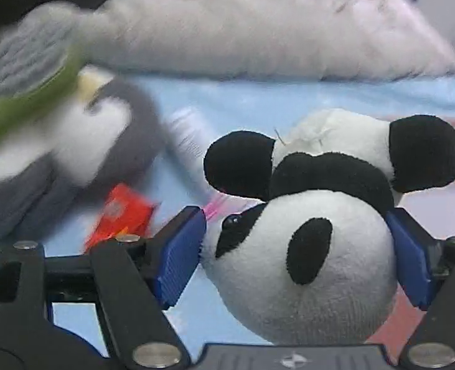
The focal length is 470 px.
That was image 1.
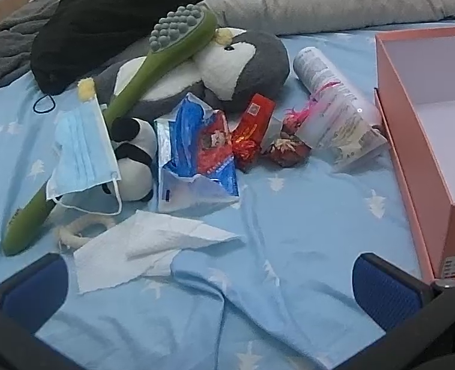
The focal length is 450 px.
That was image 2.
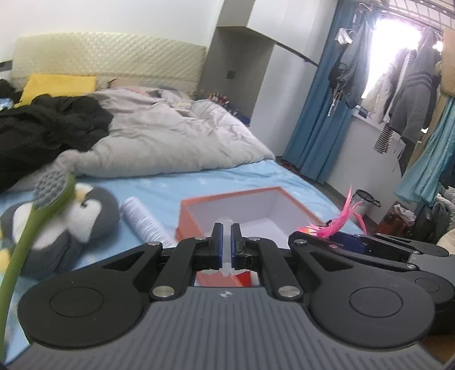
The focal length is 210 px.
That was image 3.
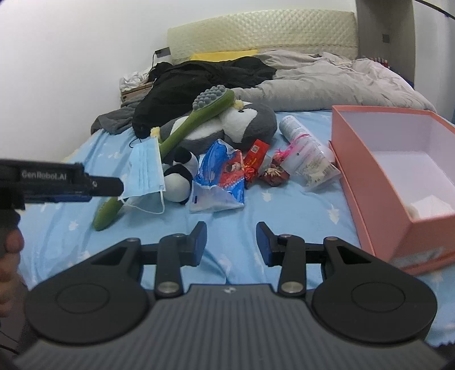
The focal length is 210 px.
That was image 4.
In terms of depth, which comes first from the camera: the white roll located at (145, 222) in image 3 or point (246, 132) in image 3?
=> white roll located at (145, 222) in image 3
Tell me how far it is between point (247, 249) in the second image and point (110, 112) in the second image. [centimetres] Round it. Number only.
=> 27
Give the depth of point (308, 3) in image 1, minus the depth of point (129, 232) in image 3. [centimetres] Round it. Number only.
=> 49
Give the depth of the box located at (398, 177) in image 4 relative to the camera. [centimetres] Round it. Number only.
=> 35
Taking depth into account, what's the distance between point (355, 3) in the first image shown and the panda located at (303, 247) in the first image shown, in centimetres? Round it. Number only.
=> 109
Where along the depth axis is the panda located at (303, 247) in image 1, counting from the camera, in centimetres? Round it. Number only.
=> 12
